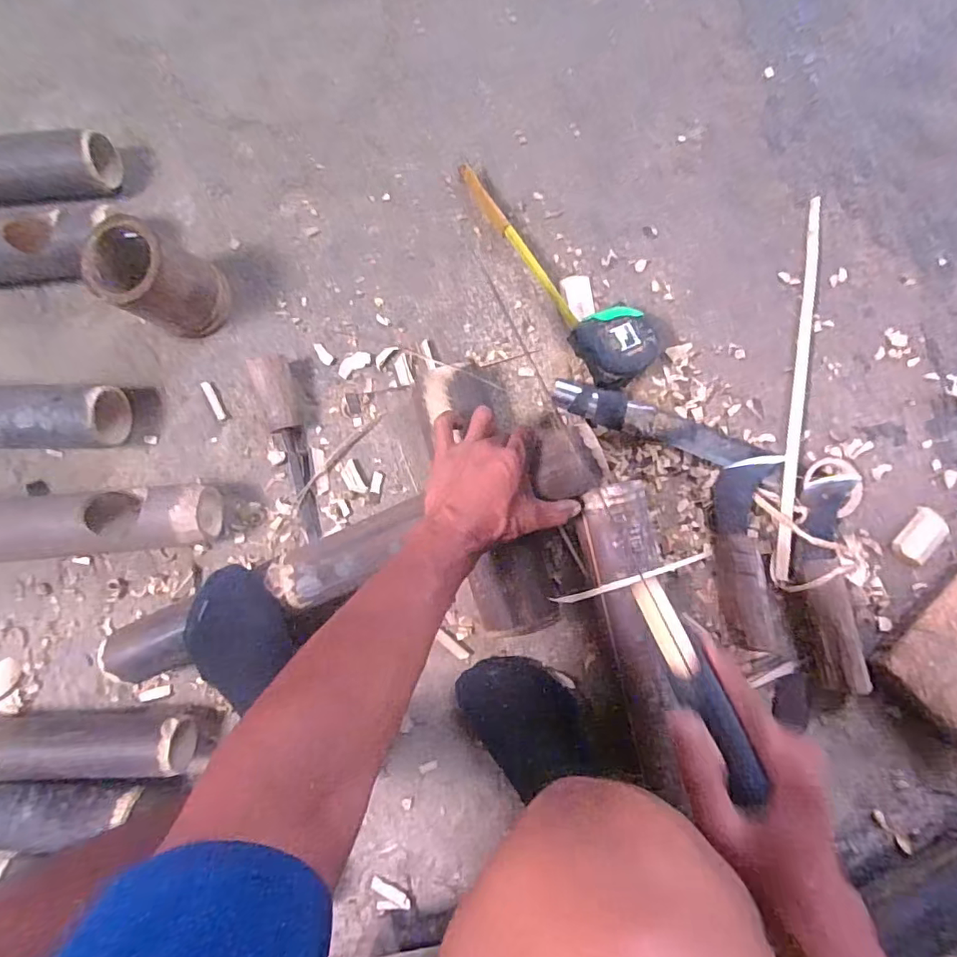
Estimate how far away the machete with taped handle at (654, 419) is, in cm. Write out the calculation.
Edge pixels: (553, 389), (777, 465)
Actual size ≈ 25.6 cm
Apparent size = √((777 - 553)² + (465 - 389)²) = 237 px
Focal length ≈ 540 px
Depth = focal length · actual size / apparent size = 540 · 25.6 / 237 = 58.3 cm
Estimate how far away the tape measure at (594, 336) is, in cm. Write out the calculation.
Edge pixels: (464, 164), (619, 389)
Actual size ≈ 30.4 cm
Apparent size = √((619 - 464)² + (389 - 164)²) = 273 px
Depth = focal length · actual size / apparent size = 540 · 30.4 / 273 = 60.1 cm
